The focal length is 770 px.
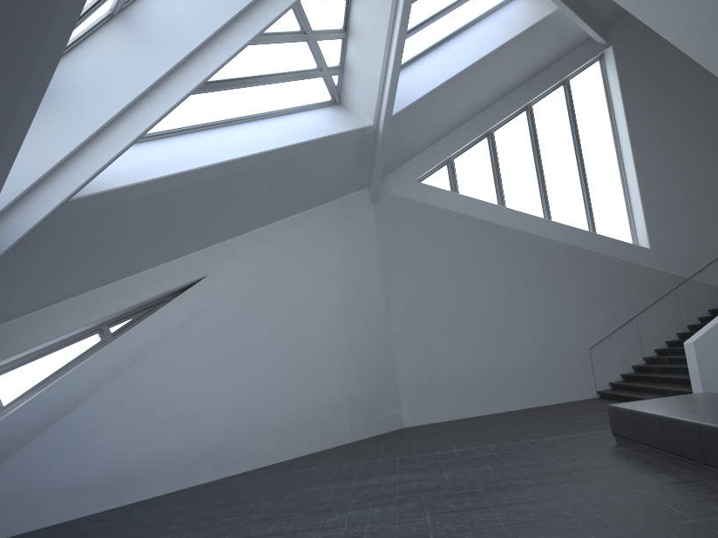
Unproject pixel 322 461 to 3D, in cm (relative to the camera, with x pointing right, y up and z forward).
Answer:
(-65, -349, 1400)

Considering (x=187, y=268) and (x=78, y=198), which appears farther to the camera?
(x=187, y=268)

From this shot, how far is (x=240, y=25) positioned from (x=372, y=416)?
963 cm

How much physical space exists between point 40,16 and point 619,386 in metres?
17.7

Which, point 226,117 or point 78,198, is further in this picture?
point 226,117

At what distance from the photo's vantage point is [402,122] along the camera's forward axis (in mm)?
18376

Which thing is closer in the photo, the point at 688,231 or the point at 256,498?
the point at 256,498

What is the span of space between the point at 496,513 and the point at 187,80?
7.18 meters

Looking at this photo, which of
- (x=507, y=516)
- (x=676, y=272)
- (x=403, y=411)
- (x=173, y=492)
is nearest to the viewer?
(x=507, y=516)

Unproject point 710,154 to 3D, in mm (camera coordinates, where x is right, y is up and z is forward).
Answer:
(9998, 3259, 21956)

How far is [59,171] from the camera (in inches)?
400

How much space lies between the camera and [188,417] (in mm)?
13177

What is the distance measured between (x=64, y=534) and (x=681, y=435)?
24.9 ft

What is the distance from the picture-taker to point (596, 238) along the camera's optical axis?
67.9ft

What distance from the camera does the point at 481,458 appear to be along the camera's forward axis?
11.7 metres

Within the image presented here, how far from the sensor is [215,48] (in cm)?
1122

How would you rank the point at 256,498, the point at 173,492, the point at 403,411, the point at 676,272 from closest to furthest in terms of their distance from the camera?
1. the point at 256,498
2. the point at 173,492
3. the point at 403,411
4. the point at 676,272

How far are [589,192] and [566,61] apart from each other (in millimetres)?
3691

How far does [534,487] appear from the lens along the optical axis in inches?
344

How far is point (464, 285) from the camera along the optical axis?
773 inches

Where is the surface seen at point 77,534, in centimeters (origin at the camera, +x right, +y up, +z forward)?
(-355, -335, 978)

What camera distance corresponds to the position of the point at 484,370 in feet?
63.7

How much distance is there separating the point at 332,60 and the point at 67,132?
7832 millimetres
